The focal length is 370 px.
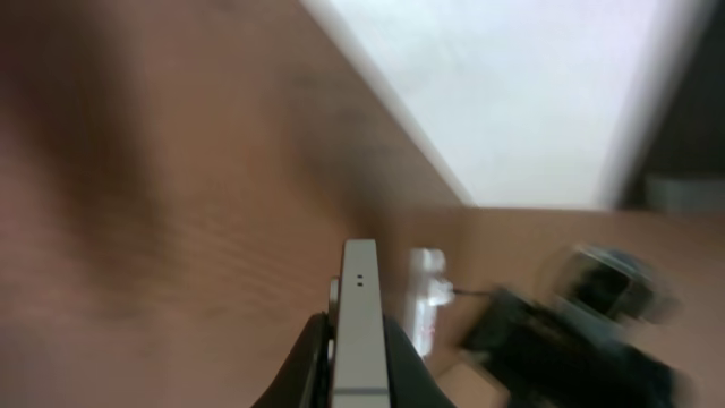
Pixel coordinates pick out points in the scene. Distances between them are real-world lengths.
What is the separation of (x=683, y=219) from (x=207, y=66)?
1.11 metres

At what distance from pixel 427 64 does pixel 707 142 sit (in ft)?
1.86

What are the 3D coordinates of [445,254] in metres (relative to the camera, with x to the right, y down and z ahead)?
(0.212, 0.131, 0.973)

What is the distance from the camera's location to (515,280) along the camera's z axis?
1046 millimetres

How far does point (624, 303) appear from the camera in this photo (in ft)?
0.84

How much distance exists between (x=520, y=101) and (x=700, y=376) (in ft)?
2.54

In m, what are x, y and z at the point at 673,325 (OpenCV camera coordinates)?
(0.722, 0.284, 0.854)

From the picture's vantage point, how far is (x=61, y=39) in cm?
21.6

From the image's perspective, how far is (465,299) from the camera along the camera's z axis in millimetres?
1111

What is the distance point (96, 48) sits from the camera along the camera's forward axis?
23.2cm

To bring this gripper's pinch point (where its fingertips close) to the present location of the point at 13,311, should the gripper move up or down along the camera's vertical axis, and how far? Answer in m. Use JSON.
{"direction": "down", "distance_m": 0.024}

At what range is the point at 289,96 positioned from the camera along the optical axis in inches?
15.85

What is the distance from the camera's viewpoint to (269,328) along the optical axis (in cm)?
37.7

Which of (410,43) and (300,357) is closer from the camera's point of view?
(300,357)

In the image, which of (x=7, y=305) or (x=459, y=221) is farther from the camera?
(x=459, y=221)

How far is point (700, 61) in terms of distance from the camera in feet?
1.51

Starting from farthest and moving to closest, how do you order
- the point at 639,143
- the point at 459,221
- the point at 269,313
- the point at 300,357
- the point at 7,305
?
the point at 459,221, the point at 639,143, the point at 269,313, the point at 7,305, the point at 300,357

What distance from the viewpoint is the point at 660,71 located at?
47.9 centimetres

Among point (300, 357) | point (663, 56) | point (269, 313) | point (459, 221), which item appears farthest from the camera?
point (459, 221)

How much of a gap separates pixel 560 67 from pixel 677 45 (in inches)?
4.92

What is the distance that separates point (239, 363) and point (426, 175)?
23.28 inches

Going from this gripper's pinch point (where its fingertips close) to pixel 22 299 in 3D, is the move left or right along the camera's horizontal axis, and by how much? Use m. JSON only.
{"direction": "left", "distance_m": 0.188}

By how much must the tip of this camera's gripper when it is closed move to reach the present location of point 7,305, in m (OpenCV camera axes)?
(-0.191, 0.020, 0.100)

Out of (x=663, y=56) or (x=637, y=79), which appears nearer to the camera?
(x=663, y=56)

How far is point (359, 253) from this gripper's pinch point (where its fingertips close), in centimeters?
2.1

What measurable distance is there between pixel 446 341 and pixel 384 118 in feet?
2.14

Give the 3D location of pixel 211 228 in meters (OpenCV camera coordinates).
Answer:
(-0.131, 0.020, 0.313)
